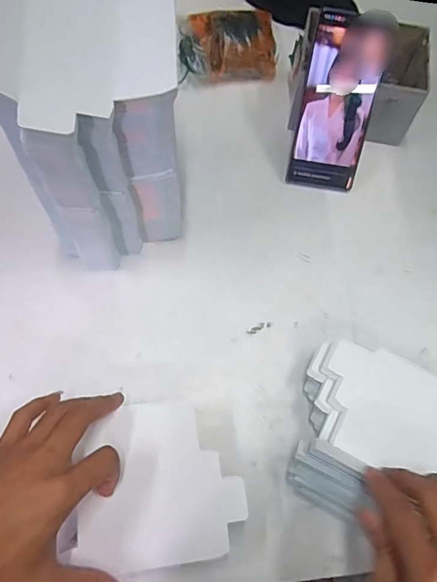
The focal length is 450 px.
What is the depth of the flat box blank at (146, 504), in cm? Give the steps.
Edge pixels: (68, 517), (247, 517)
Physical size across the view: about 14.4 cm
Size in pixels = 247 - 68 = 179 px
Distance = focal length * physical size / size in pixels = 450 * 14.4 / 179 = 36.2 cm
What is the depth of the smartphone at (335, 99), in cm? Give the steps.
Edge pixels: (355, 13), (320, 189)
Physical size across the view: about 19.0 cm
Size in pixels = sqrt((355 - 320)^2 + (189 - 13)^2) = 179 px
Distance = focal length * physical size / size in pixels = 450 * 19.0 / 179 = 47.8 cm
